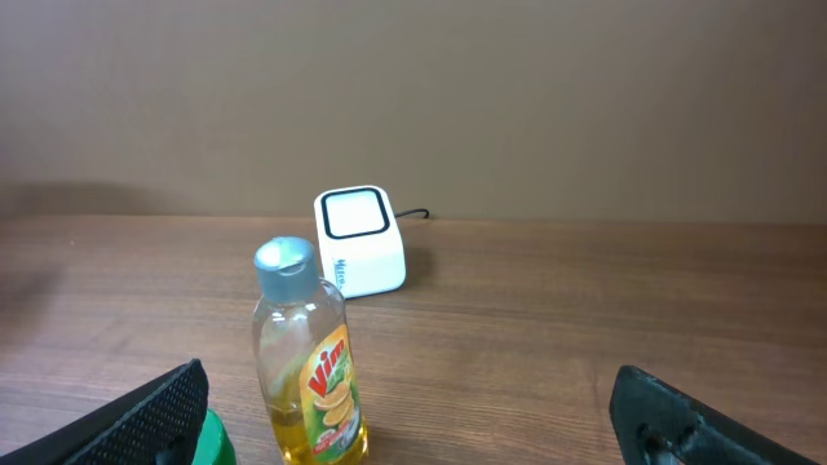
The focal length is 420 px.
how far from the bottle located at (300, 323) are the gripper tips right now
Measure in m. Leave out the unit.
0.147
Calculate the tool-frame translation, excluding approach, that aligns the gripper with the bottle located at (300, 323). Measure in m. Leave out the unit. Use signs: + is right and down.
[-0.060, 0.070]
